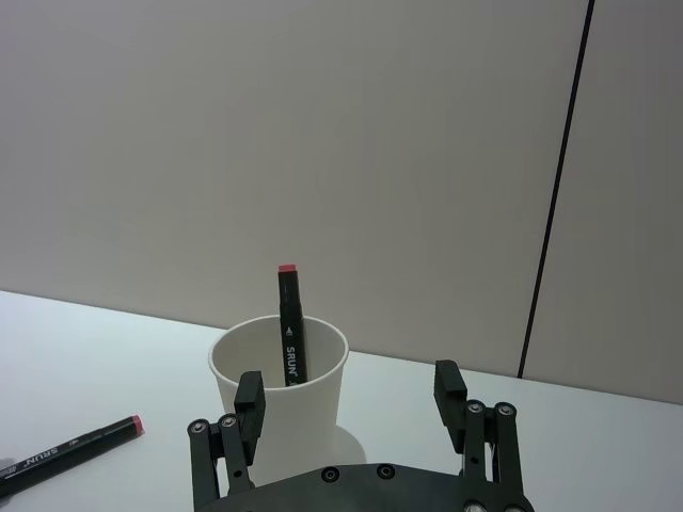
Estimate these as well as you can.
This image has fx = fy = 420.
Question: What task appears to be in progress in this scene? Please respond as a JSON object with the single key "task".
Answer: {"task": "Placing markers into a white cup with a gripper"}

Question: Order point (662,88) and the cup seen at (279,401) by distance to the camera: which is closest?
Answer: The cup seen at (279,401)

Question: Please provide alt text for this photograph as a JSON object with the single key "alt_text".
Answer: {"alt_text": "A black two-fingered gripper in front of a white cup holding a black marker with a red end, with a similar marker lying on the white surface to the left."}

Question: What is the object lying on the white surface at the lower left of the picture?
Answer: A black marker with a red end

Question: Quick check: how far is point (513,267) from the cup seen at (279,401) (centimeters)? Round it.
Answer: 25 centimetres

